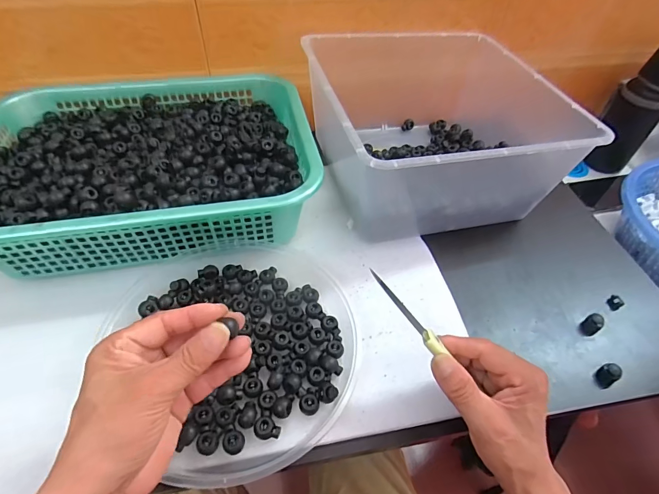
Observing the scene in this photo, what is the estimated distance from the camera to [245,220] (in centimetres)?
40.6

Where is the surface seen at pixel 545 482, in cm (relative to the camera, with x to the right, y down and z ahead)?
(16.2, 17.6, 28.8)

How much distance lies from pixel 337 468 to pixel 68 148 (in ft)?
1.777

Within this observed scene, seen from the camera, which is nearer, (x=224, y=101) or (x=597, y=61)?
(x=224, y=101)

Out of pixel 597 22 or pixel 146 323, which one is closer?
pixel 146 323

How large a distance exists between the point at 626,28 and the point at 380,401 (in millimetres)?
729

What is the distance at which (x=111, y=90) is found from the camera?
1.784 feet

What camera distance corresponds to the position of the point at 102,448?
0.709ft

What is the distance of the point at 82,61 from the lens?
52.6 centimetres

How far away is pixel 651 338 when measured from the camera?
41.9cm

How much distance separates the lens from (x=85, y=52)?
20.15 inches

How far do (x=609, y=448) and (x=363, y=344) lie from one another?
1361mm

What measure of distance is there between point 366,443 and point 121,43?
0.567m

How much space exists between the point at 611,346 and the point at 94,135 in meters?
0.655

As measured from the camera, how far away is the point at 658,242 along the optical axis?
524 mm

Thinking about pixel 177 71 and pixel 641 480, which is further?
pixel 641 480

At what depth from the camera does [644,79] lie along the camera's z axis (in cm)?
64.6

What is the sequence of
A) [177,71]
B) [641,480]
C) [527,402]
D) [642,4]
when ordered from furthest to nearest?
[641,480], [642,4], [177,71], [527,402]

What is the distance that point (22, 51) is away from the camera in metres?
0.501

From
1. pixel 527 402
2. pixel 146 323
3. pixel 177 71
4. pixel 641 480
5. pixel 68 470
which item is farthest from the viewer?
pixel 641 480

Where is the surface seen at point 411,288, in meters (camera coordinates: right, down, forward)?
(0.091, 0.046, 0.432)

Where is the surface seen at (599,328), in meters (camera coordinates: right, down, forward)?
(0.291, 0.088, 0.415)

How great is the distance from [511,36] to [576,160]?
0.960 ft
